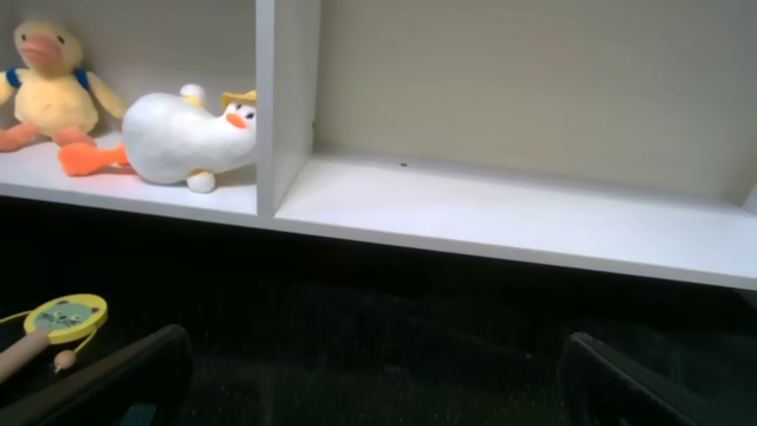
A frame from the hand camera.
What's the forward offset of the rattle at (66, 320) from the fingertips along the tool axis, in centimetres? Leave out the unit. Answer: 15.3
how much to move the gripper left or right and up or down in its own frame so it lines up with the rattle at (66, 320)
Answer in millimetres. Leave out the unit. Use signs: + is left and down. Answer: (+251, +144)
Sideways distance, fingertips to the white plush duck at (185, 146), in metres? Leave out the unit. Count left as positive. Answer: +0.164
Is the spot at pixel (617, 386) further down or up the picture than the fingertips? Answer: down
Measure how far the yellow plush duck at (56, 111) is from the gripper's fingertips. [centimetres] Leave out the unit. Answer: 43.7
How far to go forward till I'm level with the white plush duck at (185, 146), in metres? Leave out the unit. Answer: 0.234
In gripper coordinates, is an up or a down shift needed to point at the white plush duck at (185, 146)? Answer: down
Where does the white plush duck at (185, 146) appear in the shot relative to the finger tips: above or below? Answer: above
